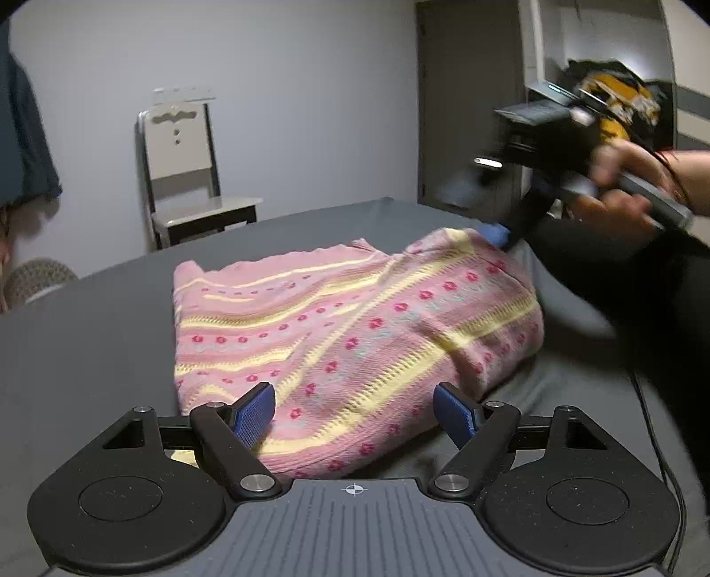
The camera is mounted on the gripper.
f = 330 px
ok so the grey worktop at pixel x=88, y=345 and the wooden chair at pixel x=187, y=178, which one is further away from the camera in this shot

The wooden chair.

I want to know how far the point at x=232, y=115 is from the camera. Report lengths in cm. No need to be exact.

144 cm.

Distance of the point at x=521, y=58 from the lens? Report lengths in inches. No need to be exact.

63 in.

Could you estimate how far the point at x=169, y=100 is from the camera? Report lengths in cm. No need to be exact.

119 cm.

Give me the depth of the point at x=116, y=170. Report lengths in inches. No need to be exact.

45 in.

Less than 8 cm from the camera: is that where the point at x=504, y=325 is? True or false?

False.

